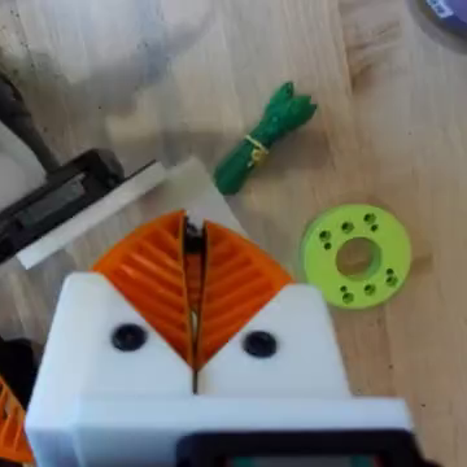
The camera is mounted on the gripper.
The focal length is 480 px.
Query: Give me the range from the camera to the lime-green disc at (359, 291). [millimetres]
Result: It's 397 mm away.
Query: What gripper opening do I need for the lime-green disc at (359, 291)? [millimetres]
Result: About 88 mm across.
